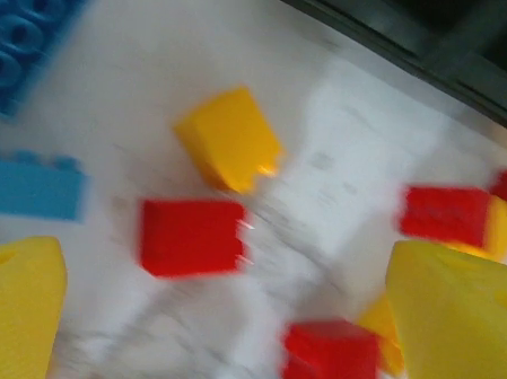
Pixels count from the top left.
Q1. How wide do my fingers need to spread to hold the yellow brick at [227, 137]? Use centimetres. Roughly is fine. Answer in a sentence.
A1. In reality, the yellow brick at [227, 137] is 4 centimetres wide.

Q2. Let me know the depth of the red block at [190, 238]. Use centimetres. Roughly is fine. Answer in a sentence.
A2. In this image, the depth of the red block at [190, 238] is roughly 18 centimetres.

